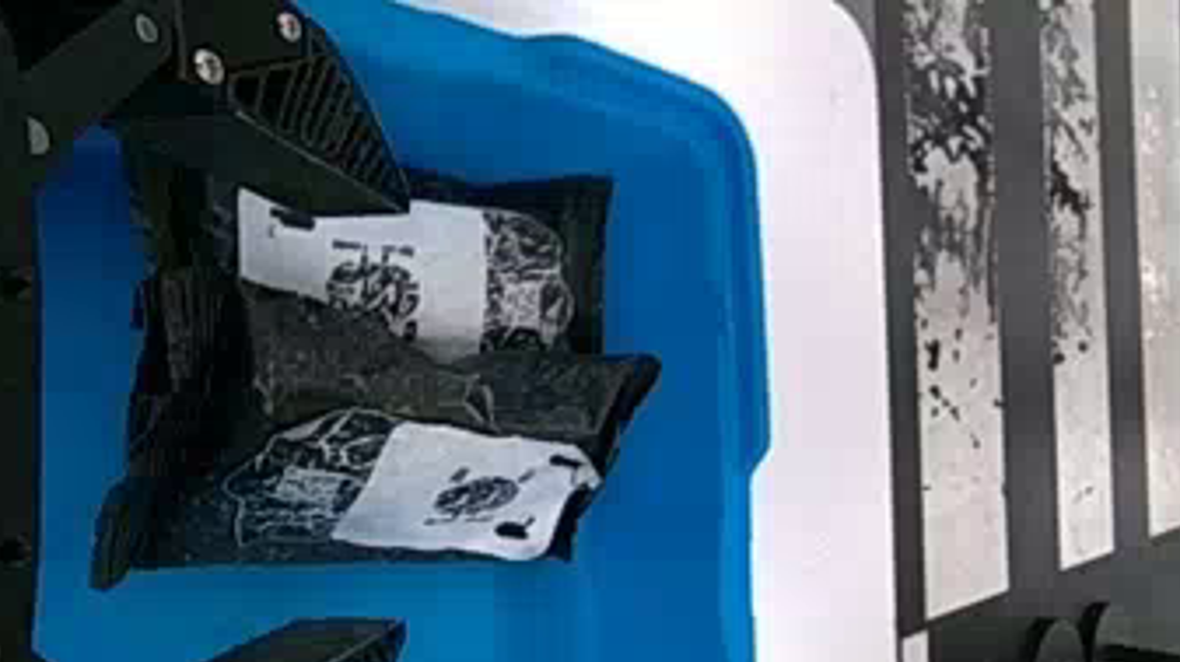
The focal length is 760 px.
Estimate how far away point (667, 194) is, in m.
0.254
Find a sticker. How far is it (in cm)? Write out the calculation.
Location: (449, 271)
Endpoints: (241, 267), (570, 291)
Apparent size = √((570 - 241)² + (291 - 267)²) = 330 px
True size ≈ 9.4 cm
Distance = focal length × true size / apparent size = 760 × 9.4 / 330 = 21.6 cm
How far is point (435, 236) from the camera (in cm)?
22.2
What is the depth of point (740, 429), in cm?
24.7
